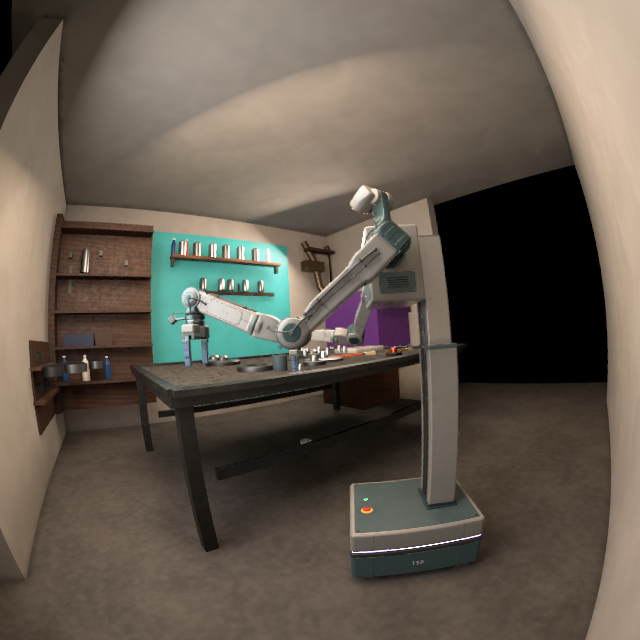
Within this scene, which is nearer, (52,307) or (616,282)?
(616,282)

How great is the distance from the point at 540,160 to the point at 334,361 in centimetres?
325.9

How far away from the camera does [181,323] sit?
12.088ft

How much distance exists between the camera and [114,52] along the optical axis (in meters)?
1.088

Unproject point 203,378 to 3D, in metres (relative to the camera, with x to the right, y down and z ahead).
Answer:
(-0.630, 0.316, 1.568)

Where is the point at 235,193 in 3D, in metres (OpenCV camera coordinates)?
(-1.040, -1.557, 3.486)

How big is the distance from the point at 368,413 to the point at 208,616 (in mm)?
3079

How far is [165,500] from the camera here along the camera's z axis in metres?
1.531

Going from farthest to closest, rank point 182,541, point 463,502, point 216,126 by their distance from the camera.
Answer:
point 216,126
point 182,541
point 463,502

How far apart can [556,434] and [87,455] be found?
4093 mm

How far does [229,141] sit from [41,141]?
5.398 feet

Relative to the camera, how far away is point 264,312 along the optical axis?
14.767ft

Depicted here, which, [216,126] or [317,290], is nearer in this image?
[216,126]

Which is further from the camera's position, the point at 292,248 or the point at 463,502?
the point at 292,248

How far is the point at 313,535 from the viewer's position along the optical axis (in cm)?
125.3

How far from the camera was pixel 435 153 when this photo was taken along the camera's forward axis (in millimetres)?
2750

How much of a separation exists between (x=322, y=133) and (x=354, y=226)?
2.525 metres

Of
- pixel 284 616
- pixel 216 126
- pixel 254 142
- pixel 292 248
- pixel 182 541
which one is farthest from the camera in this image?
pixel 292 248

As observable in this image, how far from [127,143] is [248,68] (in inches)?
53.40

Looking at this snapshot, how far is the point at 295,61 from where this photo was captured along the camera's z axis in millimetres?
1540

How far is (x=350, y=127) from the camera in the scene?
7.724 feet

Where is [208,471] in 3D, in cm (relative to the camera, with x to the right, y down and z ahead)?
(-84.3, 114.5, 203.7)

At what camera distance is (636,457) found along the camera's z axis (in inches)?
22.13
